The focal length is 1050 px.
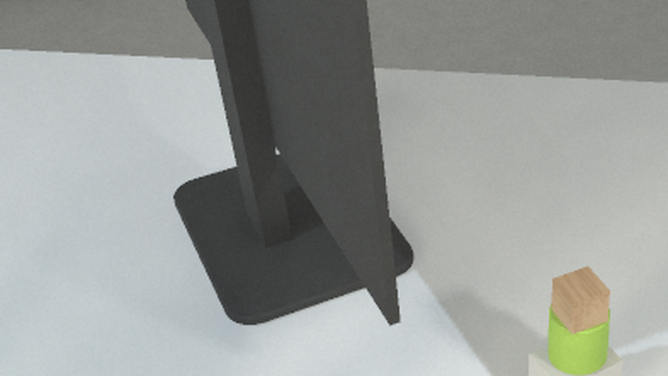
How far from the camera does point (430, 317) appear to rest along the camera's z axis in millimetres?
861

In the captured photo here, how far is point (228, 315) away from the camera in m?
0.89

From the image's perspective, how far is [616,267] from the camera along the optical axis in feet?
2.90

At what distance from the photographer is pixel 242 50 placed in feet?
2.74

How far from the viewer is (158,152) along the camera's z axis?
43.58 inches

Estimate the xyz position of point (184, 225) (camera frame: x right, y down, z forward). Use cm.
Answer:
(-13.7, 3.5, 99.8)

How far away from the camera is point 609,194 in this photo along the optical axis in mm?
966

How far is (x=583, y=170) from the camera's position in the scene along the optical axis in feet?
3.28

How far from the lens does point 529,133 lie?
106.2cm

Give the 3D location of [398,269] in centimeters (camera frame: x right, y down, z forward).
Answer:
(5.6, 7.0, 90.2)
